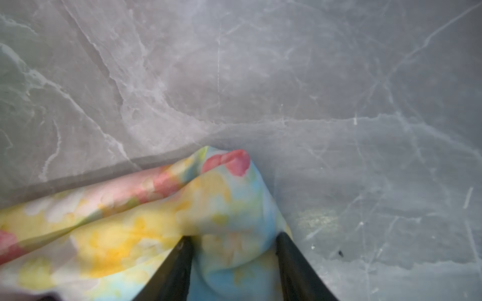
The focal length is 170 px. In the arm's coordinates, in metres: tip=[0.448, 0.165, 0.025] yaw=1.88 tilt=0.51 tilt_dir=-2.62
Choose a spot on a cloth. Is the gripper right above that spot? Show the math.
Cloth: at (87, 240)
Spot straight below the gripper: (235, 232)
Offset right in the image ~ -0.079 m
Offset up in the image ~ 0.002 m
Image right, in the arm's axes = (cos(yaw), sin(yaw)) = (cos(1.88), sin(1.88)) = (-0.304, 0.953)
Image up, in the arm's axes = (-sin(yaw), cos(yaw)) = (-0.953, -0.304)
Move = offset right * image right + offset up * image up = -0.079 * (-0.304, 0.953) + 0.002 * (-0.953, -0.304) = (0.022, -0.076) m
Target = tip + move = (0.448, 0.165) + (0.022, -0.076) = (0.470, 0.089) m
Distance to move = sqrt(0.022**2 + (-0.076)**2) = 0.079 m
Lined up (within 0.02 m)? 0.079 >= 0.02, so no
